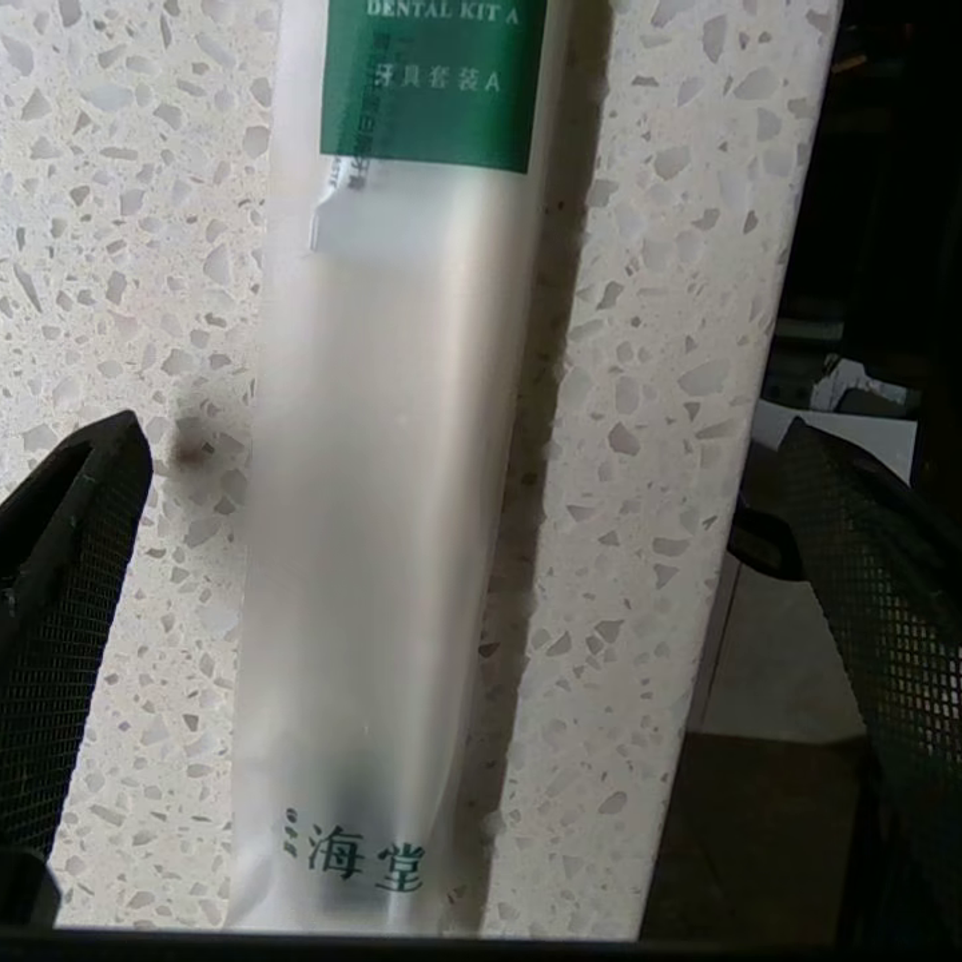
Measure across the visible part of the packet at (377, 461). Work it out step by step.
Real size ≈ 3.6 cm
Edge pixels: (251, 449), (503, 474)
Apparent size = √((503 - 251)² + (474 - 449)²) = 253 px
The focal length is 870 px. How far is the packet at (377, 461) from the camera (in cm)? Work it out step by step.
Depth = focal length × real size / apparent size = 870 × 3.6 / 253 = 12.4 cm
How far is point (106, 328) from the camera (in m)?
0.127
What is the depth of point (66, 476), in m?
0.101
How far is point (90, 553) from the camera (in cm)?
9.8
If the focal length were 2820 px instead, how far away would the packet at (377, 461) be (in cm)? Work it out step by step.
Depth = focal length × real size / apparent size = 2820 × 3.6 / 253 = 40.1 cm
